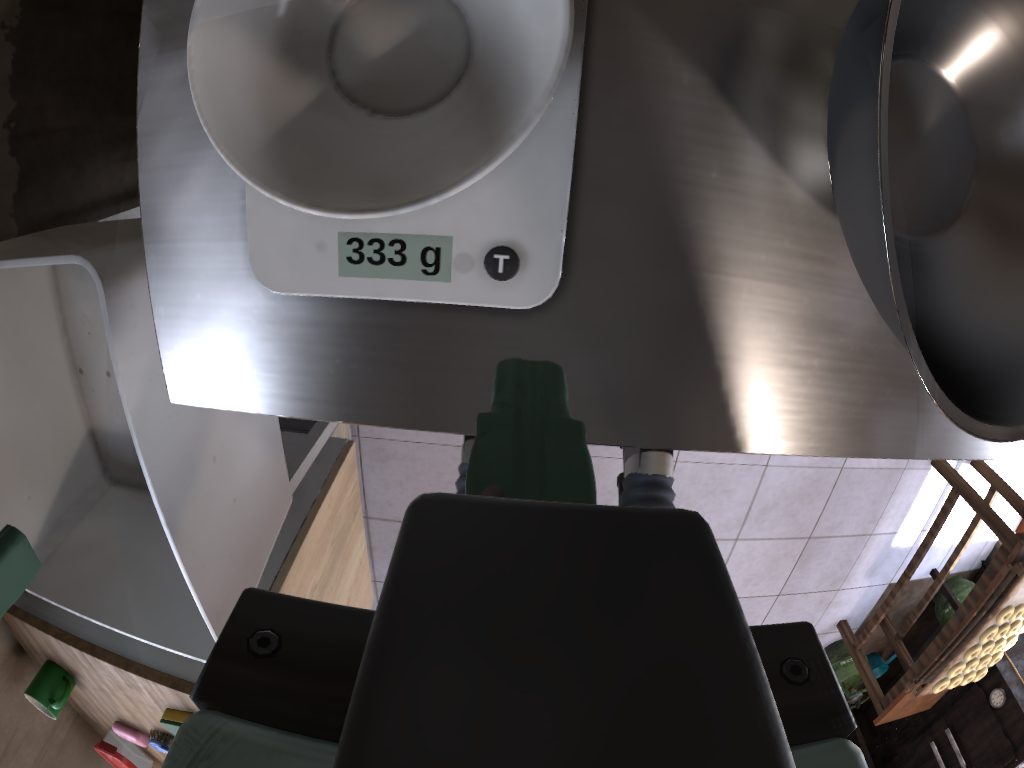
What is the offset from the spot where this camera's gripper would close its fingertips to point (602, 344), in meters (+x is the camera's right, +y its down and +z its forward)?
(0.046, -0.022, 0.120)

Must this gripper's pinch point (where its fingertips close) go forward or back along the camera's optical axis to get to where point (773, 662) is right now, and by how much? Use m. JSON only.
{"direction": "back", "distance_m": 0.114}

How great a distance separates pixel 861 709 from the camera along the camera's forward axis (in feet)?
7.33

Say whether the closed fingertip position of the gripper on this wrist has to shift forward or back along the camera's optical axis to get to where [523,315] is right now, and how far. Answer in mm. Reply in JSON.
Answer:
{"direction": "forward", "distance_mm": 114}

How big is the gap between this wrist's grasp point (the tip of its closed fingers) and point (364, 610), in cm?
11.5

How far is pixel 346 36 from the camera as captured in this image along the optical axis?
19.5cm

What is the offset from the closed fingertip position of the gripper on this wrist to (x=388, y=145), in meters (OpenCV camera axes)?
(-0.060, -0.105, 0.039)

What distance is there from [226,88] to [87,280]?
751 mm

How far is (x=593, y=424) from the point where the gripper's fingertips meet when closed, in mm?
152

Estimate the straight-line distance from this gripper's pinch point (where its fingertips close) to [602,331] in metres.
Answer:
0.13

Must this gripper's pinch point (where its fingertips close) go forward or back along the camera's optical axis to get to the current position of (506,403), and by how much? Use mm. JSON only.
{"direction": "back", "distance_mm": 33}

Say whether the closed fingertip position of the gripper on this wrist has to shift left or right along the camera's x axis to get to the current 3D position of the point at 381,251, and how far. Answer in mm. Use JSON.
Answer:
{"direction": "left", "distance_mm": 71}

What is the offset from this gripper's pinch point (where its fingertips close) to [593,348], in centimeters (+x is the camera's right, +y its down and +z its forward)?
(4.1, -2.0, 12.1)

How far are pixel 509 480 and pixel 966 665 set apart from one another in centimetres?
196.3

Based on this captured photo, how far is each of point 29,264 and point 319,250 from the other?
0.35 metres

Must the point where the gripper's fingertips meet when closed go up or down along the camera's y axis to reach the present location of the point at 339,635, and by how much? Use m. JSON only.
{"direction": "down", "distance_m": 0.031}

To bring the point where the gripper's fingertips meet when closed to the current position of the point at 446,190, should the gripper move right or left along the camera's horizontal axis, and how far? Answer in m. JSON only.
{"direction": "left", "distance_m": 0.029}

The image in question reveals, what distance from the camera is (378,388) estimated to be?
0.30 meters

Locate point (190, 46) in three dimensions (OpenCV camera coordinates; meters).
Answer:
(-0.126, -0.132, 0.144)

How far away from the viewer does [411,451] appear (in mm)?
1414
